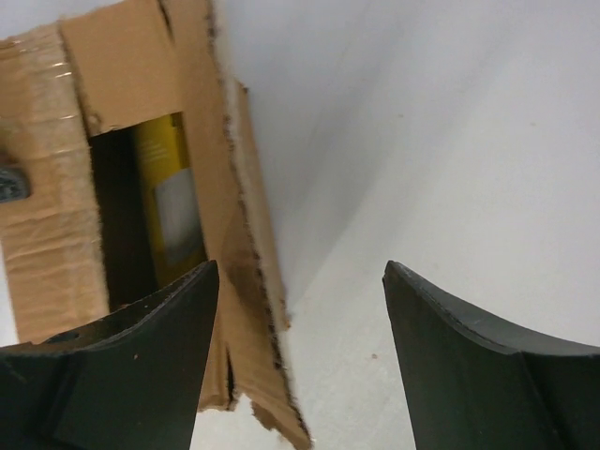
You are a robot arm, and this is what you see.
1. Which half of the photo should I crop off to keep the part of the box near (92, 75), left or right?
right
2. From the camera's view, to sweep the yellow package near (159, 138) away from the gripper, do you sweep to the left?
yes
